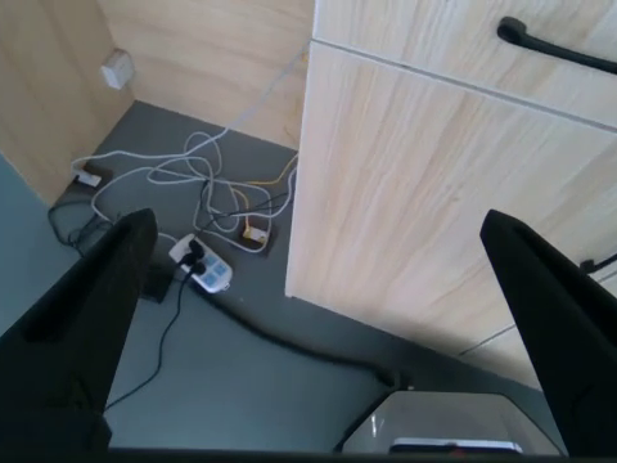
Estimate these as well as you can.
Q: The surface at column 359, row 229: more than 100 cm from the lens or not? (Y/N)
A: N
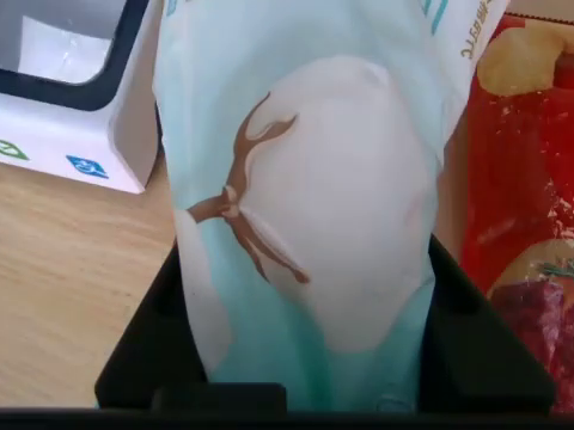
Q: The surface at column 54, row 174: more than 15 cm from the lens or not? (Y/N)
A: Y
